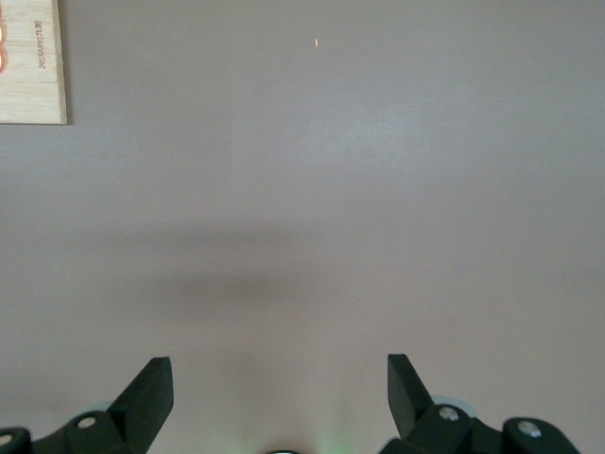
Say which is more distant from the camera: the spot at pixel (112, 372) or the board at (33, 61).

The spot at pixel (112, 372) sits farther back.

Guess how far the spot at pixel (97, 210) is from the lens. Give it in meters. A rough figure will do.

I'd estimate 0.63 meters.

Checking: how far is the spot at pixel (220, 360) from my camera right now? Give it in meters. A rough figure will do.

Around 0.68 meters.

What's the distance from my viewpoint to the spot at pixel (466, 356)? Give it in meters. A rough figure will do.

Roughly 0.66 meters.

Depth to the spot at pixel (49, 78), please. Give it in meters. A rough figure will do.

It's 0.59 meters away.

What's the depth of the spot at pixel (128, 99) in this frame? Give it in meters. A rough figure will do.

It's roughly 0.60 meters from the lens.

